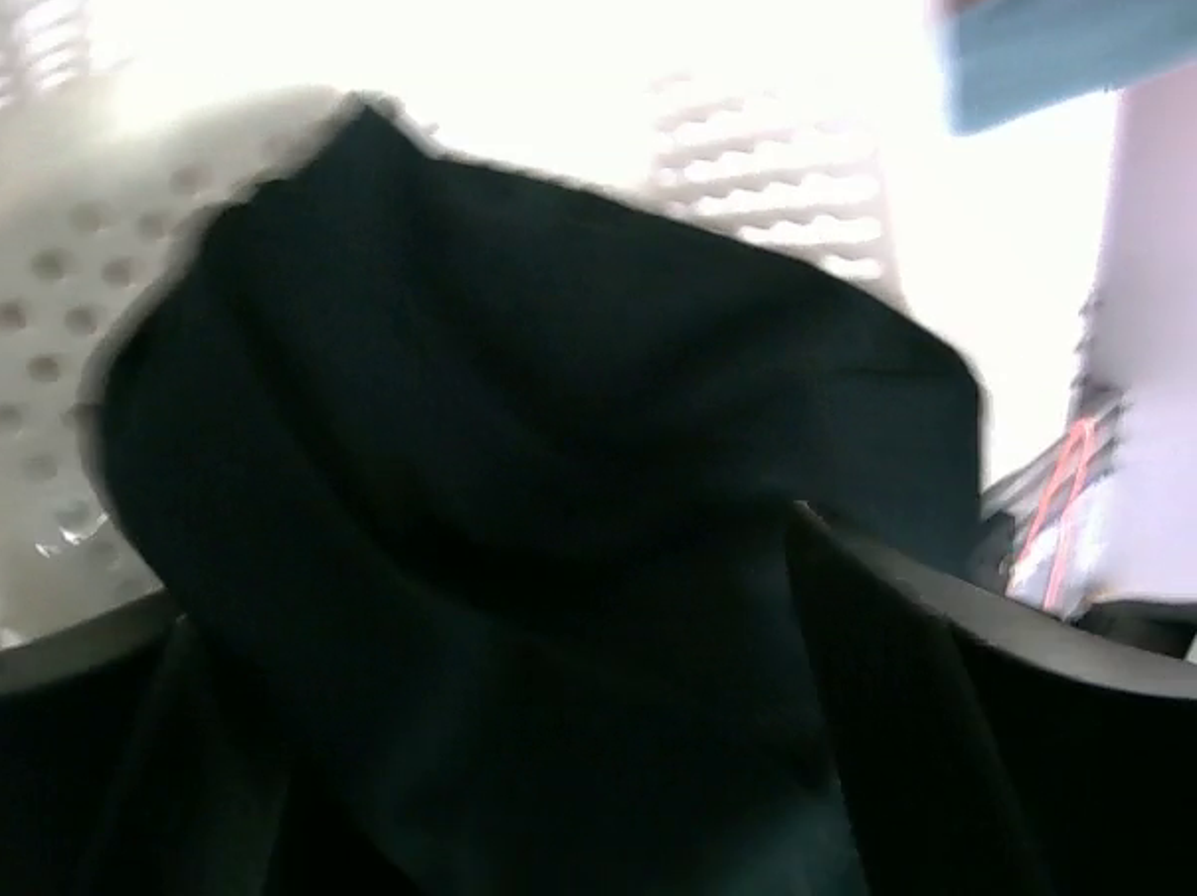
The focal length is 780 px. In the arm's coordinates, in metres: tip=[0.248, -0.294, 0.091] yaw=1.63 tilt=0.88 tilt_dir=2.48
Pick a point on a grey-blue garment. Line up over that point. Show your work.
Grey-blue garment: at (1099, 16)
Going straight down, the gripper lands at: (365, 427)
Error right in the picture ≈ 0.273 m
Error up in the picture ≈ 0.130 m
Picture right, in the arm's axes = (cos(yaw), sin(yaw)) = (cos(1.63), sin(1.63)) = (-0.059, 0.998)
Picture up, in the arm's axes = (-sin(yaw), cos(yaw)) = (-0.998, -0.059)
Move = error right · picture right + error up · picture up = 0.273 · (-0.059, 0.998) + 0.130 · (-0.998, -0.059) = (-0.146, 0.265) m
Target = tip + move = (0.248, -0.294) + (-0.146, 0.265) = (0.102, -0.029) m
Distance to move = √((-0.146)² + 0.265²) = 0.303 m
Lined up before the move (within 0.02 m)? 0.303 ≥ 0.02, so no
